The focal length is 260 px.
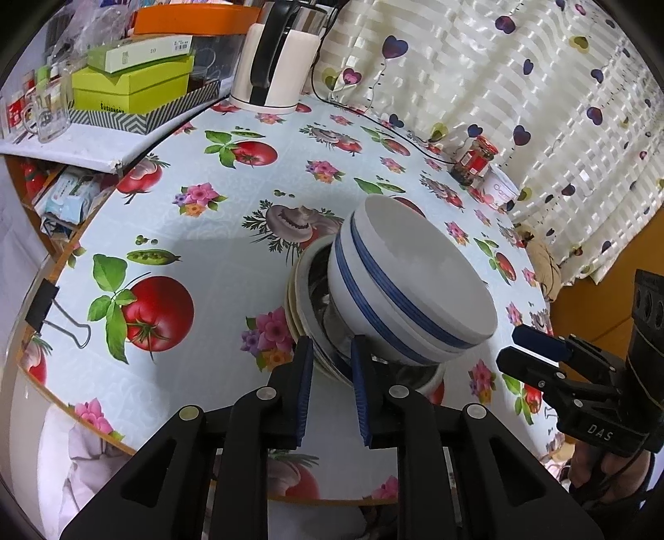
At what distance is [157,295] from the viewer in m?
0.178

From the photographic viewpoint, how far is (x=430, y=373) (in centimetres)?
14.3

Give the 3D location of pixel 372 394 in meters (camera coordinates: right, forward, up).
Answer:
(0.014, 0.076, -0.037)

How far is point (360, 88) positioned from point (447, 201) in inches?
14.39

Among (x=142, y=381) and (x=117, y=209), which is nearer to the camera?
(x=142, y=381)

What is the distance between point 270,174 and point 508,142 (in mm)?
700

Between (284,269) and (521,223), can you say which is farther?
(521,223)

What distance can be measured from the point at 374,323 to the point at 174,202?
0.244 meters

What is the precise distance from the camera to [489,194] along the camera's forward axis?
542 millimetres

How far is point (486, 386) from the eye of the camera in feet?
0.812

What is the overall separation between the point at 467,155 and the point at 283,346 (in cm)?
59.2

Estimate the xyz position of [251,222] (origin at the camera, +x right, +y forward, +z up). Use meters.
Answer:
(-0.081, 0.251, 0.058)

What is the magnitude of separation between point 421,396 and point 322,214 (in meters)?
0.251

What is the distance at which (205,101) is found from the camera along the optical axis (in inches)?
14.62

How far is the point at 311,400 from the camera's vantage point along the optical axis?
18.2 cm

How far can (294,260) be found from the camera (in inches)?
9.68

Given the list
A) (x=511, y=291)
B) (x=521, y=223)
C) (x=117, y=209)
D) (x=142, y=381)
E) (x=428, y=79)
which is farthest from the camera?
(x=521, y=223)

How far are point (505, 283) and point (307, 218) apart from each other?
0.362 metres

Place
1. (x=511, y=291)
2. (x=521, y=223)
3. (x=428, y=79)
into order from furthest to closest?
(x=521, y=223)
(x=428, y=79)
(x=511, y=291)

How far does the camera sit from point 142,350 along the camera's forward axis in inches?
5.96

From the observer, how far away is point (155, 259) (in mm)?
191

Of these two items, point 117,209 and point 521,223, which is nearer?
point 117,209

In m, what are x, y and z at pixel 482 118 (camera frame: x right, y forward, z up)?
(0.403, 0.490, 0.426)
